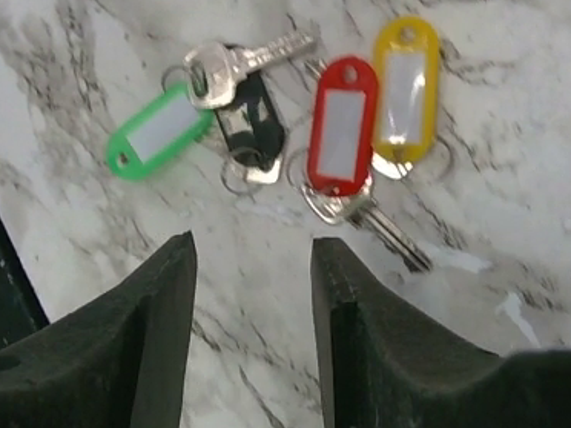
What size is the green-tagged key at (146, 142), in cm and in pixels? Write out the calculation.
Physical size ≈ 4.1 cm
Edge pixels: (111, 170), (192, 106)
Size in the image = √((192 - 111)² + (170 - 106)²) = 103 px
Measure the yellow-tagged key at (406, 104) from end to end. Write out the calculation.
Physical size ≈ 4.8 cm
Edge pixels: (406, 16), (406, 161)
Size in the image = 161 - 16 = 145 px
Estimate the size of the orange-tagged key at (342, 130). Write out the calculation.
Physical size ≈ 4.8 cm
Edge pixels: (334, 196), (353, 57)
Size in the image = √((353 - 334)² + (196 - 57)²) = 140 px
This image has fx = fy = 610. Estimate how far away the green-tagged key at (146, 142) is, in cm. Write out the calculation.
Distance from the camera = focal length · physical size / size in the image = 610 · 4.1 / 103 = 24.3 cm
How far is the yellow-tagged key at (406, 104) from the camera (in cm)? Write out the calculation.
Distance from the camera = focal length · physical size / size in the image = 610 · 4.8 / 145 = 20.2 cm
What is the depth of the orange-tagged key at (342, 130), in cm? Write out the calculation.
Distance from the camera = focal length · physical size / size in the image = 610 · 4.8 / 140 = 20.9 cm
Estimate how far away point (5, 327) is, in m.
0.278
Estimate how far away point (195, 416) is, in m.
0.239
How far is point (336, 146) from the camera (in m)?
0.208
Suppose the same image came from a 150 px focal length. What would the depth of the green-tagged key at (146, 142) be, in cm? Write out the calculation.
Distance from the camera = focal length · physical size / size in the image = 150 · 4.1 / 103 = 6.0 cm
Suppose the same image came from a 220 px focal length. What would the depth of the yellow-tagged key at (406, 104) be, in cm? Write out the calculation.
Distance from the camera = focal length · physical size / size in the image = 220 · 4.8 / 145 = 7.3 cm
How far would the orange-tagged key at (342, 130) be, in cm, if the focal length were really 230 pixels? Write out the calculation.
Distance from the camera = focal length · physical size / size in the image = 230 · 4.8 / 140 = 7.9 cm
